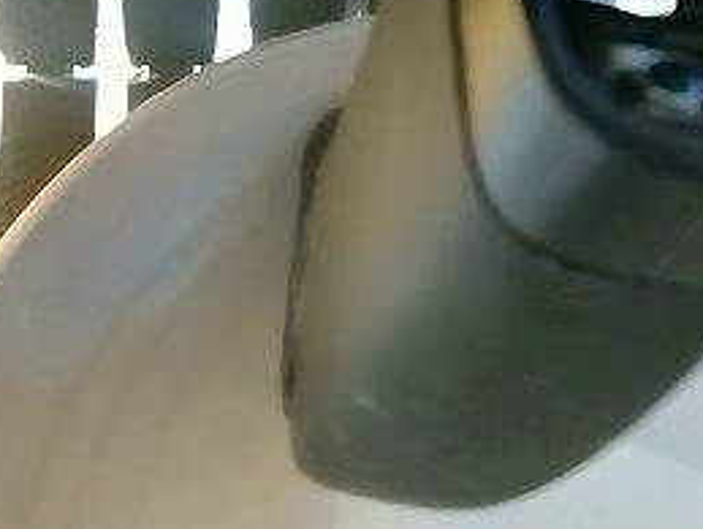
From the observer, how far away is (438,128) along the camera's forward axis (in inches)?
2.21

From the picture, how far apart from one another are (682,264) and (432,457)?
35 mm

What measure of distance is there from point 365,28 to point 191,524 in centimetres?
6.7

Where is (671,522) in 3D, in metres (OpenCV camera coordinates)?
(0.046, 0.037, 0.132)

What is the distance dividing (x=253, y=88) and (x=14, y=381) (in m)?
0.04

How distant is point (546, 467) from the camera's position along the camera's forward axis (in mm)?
83

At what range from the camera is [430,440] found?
7.9cm

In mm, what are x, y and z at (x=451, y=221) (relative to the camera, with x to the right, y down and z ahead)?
(7, -3, 58)

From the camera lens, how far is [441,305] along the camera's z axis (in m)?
0.06

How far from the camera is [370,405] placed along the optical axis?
0.257 feet

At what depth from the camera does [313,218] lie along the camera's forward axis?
3.12 inches

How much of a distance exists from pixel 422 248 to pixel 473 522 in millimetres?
75

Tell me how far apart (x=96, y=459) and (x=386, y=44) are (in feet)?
0.21

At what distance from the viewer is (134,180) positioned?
0.09 metres

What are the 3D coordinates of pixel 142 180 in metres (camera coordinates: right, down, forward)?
(-0.024, -0.010, 0.093)

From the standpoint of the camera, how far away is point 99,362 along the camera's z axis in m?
0.10

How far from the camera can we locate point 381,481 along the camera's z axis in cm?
9.0
